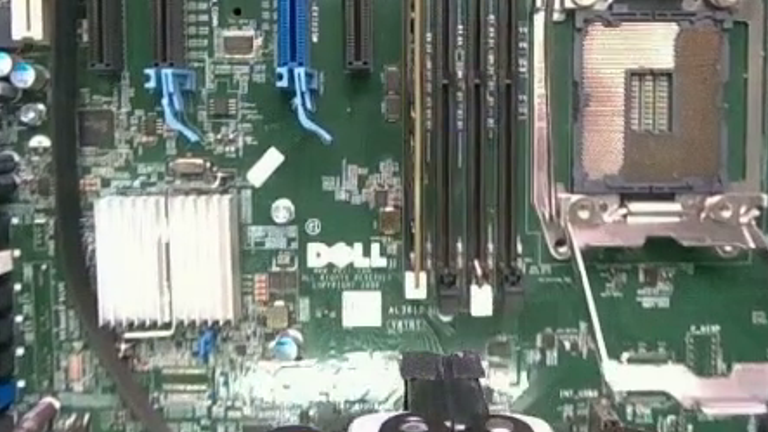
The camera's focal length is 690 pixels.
> For a two-finger grasp, how wide is the silver heatsink at pixel (165, 247)?
a: 0.5 inches b: 1.2 inches c: 1.8 inches d: 0.7 inches
c
> how far is the motherboard at pixel (449, 77) from the silver heatsink at pixel (165, 247) in real life
a: 1.6 inches b: 4.2 inches c: 2.6 inches d: 6.8 inches
b
